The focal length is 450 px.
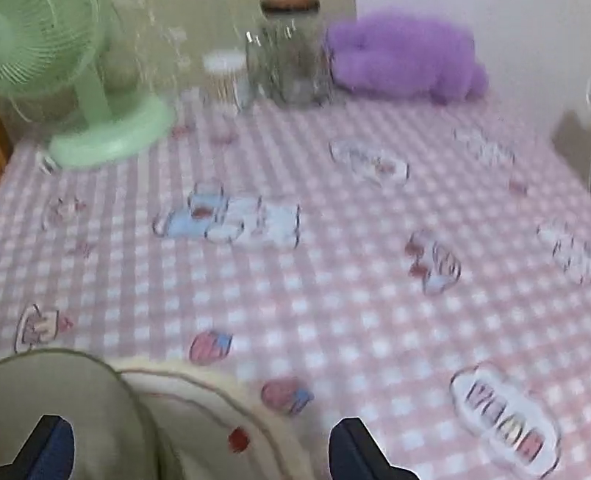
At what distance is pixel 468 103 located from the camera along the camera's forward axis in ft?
1.954

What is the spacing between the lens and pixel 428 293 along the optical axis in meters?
0.346

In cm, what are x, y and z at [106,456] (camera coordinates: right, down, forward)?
(-5.9, 6.9, 12.5)

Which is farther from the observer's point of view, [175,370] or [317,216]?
[317,216]

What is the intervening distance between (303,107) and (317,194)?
0.188 metres

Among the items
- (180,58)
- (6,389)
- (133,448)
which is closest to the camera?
(133,448)

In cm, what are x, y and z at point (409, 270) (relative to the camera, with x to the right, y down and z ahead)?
(9.4, 2.3, 36.4)

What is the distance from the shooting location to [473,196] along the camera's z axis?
438 mm

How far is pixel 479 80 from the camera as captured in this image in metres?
0.581

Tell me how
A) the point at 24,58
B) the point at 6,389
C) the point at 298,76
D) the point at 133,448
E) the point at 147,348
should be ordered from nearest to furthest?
the point at 133,448 < the point at 6,389 < the point at 147,348 < the point at 24,58 < the point at 298,76

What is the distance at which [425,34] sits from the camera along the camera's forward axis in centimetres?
55.1

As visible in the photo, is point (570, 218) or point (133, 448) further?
point (570, 218)

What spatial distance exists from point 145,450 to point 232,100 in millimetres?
494

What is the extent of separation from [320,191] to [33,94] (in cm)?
32.1

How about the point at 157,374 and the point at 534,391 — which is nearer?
the point at 157,374

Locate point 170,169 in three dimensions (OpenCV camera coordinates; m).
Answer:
(-0.133, -0.079, 0.477)

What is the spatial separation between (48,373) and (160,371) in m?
0.091

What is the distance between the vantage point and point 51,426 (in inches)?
3.59

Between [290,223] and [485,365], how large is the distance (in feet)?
0.676

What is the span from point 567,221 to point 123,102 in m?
0.562

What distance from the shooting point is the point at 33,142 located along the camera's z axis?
555 millimetres

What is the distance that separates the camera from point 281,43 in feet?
1.681

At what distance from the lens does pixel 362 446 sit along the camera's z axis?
96mm
